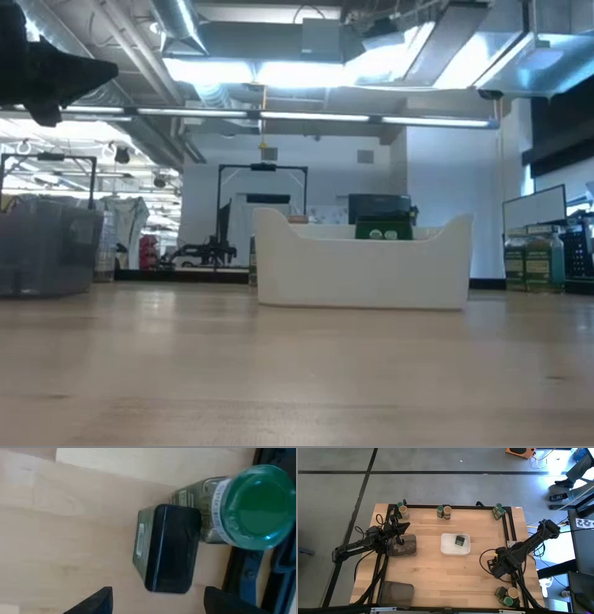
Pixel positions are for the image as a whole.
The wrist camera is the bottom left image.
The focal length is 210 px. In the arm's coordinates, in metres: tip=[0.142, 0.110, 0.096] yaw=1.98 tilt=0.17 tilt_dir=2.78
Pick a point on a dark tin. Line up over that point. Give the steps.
Dark tin: pixel (169, 548)
Where the gripper would land: (152, 576)
Offset right in the image ≈ 0.010 m
Offset up in the image ≈ 0.018 m
Image right, in the arm's axes = (cos(yaw), sin(yaw)) = (cos(1.98), sin(1.98)) = (-0.398, 0.917)
Image up, in the arm's axes = (-sin(yaw), cos(yaw)) = (-0.917, -0.398)
Move = offset right × image right + offset up × image up = 0.010 × (-0.398, 0.917) + 0.018 × (-0.917, -0.398) = (-0.020, 0.002) m
New position = tip + move = (0.142, 0.110) + (-0.020, 0.002) = (0.122, 0.112) m
Distance to move = √((-0.020)² + 0.002²) = 0.02010 m
Lined up already (within 0.02 m)? 0.02010 ≥ 0.02, so no
